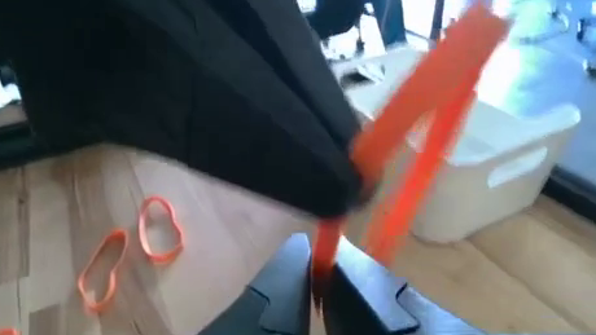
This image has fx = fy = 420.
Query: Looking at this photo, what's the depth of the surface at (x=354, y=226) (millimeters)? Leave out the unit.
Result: 340
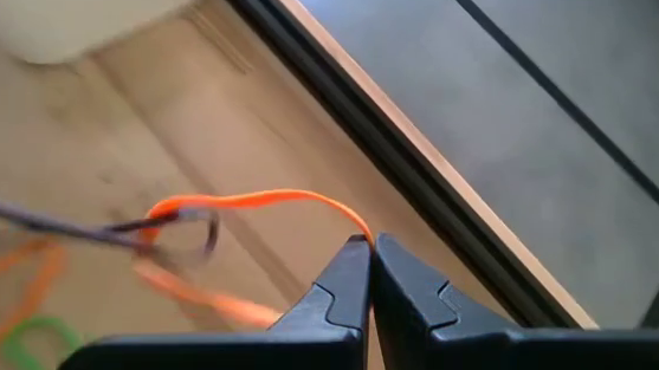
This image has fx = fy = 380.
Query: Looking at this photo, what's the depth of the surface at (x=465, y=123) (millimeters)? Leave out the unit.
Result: 1360
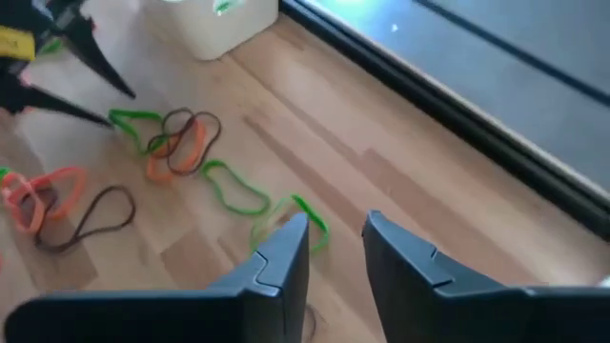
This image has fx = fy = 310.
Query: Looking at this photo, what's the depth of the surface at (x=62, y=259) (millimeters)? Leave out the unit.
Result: 256
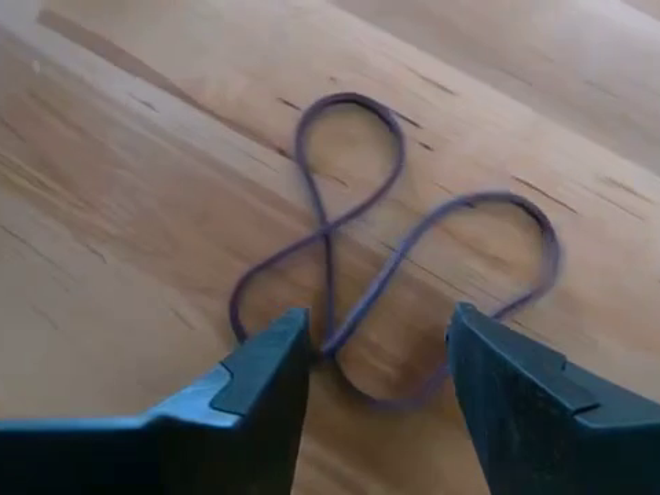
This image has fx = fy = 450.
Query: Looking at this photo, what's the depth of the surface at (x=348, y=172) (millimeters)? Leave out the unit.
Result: 120
